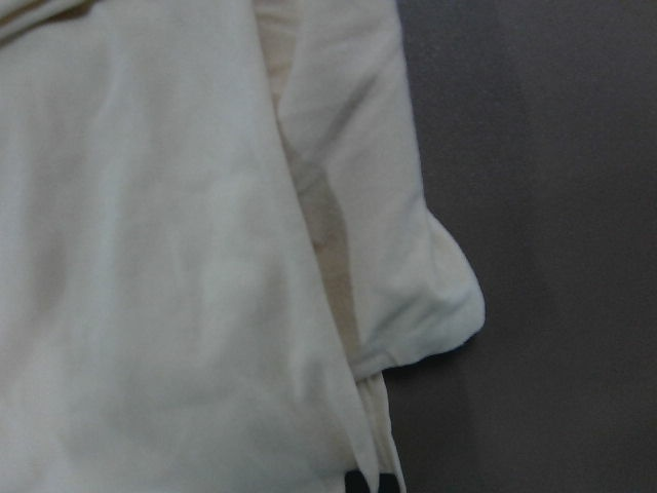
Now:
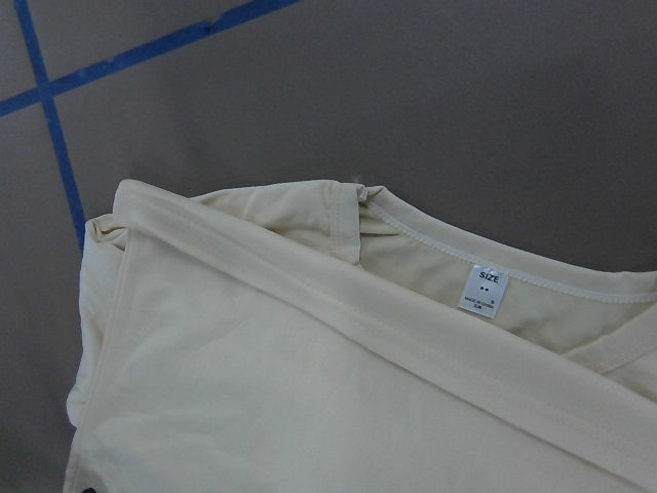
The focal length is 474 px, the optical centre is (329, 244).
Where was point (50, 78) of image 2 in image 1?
out of view
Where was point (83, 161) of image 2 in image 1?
out of view
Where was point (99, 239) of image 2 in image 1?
out of view
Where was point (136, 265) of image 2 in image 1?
out of view
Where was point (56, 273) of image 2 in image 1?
out of view
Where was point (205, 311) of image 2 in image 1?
out of view
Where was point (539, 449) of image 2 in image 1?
out of view
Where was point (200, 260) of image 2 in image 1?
out of view
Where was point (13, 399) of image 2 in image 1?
out of view
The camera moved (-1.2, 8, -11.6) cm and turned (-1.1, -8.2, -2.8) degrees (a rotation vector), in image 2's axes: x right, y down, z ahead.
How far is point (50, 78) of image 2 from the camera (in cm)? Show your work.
Same point in image 1: out of view, so can't triangulate
Depth ≈ 31.8 cm
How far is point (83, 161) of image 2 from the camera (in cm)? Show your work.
Same point in image 1: out of view, so can't triangulate
Depth ≈ 32.1 cm
